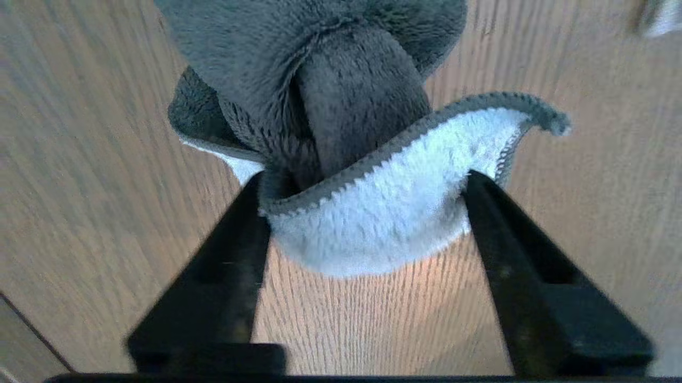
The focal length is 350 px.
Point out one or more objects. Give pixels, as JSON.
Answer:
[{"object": "bunched cloth", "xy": [341, 106]}]

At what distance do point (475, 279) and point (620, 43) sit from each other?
0.550 ft

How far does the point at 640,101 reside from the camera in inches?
7.12

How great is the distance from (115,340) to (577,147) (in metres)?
0.364

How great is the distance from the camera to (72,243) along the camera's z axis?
225mm

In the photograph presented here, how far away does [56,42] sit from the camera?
15.6cm

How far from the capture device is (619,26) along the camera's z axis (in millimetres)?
159

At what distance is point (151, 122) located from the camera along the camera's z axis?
17.9 centimetres

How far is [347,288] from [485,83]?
0.550 ft

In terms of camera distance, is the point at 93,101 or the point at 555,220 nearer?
the point at 93,101

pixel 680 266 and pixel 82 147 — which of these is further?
pixel 680 266

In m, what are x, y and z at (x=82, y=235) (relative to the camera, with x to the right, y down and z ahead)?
(-0.163, 0.024, 0.221)

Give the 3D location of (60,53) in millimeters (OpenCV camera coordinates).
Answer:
(-127, -66, 158)

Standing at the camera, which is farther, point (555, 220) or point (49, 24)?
point (555, 220)

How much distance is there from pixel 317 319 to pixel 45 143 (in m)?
0.213

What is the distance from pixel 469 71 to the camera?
0.170m

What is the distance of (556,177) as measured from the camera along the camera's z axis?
20.9 centimetres

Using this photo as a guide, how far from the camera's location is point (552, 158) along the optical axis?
0.200 m
